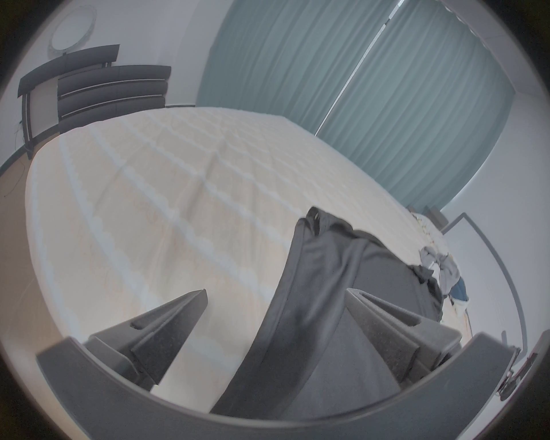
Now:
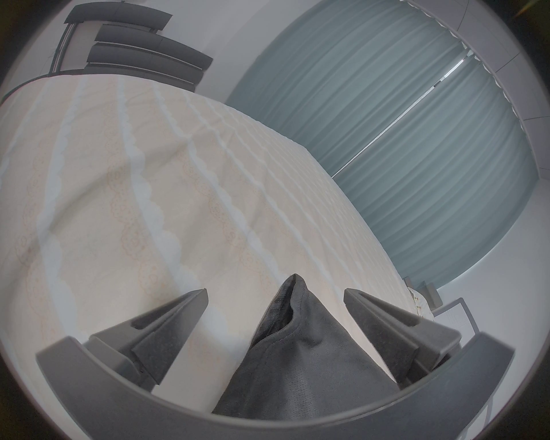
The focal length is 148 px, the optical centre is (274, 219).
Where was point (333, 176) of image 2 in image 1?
[316, 133]
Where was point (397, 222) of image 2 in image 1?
[386, 156]
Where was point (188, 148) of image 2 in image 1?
[226, 141]
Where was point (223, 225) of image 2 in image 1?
[262, 167]
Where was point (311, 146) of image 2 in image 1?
[289, 111]
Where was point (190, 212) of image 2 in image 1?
[248, 165]
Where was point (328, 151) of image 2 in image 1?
[305, 111]
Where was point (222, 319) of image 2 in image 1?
[277, 193]
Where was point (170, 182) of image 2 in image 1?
[233, 156]
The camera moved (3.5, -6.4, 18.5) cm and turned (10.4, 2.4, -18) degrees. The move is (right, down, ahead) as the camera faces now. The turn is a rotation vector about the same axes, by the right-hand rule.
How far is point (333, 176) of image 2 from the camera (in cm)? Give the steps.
Match in image 1: (316, 133)
Lens distortion: too large to triangulate
Depth ≈ 128.9 cm
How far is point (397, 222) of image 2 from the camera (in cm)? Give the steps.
Match in image 1: (386, 156)
Lens distortion: too large to triangulate
Depth ≈ 110.8 cm
